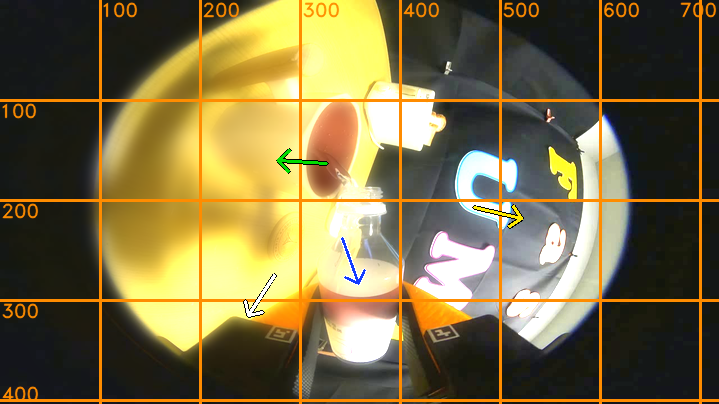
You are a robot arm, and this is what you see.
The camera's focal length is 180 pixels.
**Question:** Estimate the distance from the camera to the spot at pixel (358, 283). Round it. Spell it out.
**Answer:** ten centimetres

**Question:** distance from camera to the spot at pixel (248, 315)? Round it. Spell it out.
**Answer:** nineteen centimetres

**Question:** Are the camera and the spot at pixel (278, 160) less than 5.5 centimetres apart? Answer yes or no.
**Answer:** no

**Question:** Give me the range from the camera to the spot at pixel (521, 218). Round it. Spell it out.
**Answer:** fifty-nine centimetres

